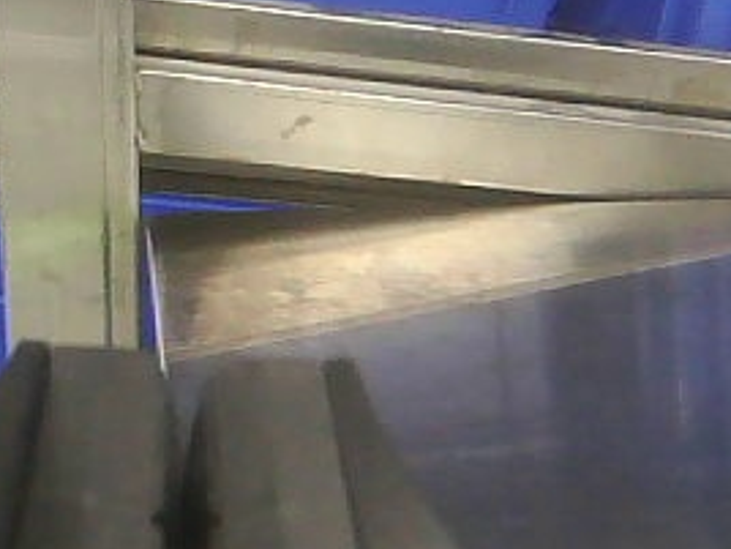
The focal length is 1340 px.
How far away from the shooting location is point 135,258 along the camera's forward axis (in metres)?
0.608

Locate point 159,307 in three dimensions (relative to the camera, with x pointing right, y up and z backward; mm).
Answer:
(-84, -14, -553)

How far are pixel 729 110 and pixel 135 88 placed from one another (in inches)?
12.38

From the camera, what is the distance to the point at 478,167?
663 mm

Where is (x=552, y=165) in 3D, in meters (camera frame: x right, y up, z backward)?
(0.090, 0.054, -0.674)

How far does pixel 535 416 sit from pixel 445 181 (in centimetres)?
21.0

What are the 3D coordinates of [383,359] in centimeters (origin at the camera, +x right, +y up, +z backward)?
(0.6, -3.1, -51.4)

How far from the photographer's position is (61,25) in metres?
0.564

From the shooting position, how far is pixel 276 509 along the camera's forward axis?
0.092m

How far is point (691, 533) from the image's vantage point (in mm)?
411

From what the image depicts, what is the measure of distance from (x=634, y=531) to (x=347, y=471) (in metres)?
0.327

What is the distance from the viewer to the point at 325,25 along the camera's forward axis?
64.7 centimetres

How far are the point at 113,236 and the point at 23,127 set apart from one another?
6.6cm

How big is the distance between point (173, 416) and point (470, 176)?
565 mm

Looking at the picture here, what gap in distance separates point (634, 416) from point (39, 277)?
0.892 ft

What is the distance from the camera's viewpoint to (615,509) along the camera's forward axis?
420 mm

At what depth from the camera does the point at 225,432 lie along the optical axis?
0.327 ft

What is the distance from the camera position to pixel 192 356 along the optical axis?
0.505 metres
